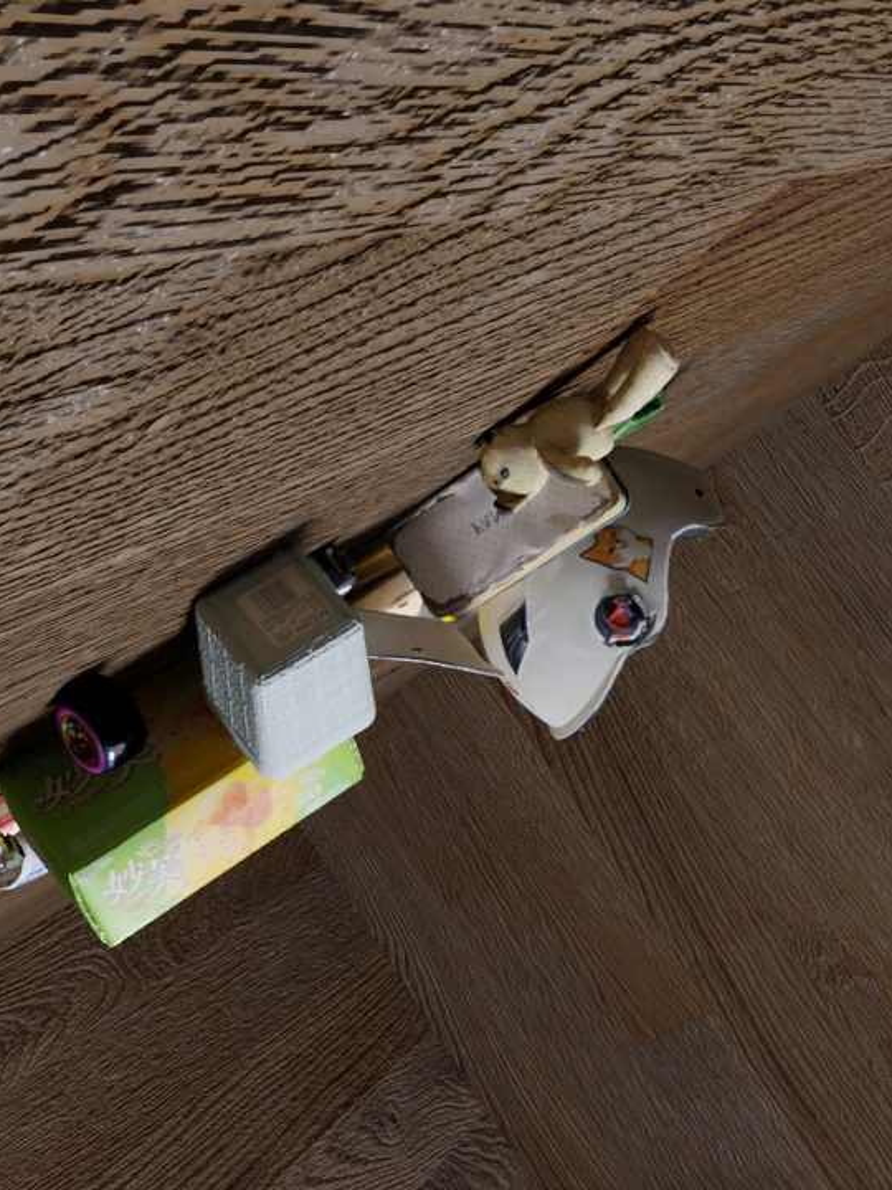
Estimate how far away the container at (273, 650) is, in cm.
95.4
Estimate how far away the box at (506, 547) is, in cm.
112.6
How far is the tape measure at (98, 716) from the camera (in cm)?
93.7
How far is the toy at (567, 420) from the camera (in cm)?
101.1
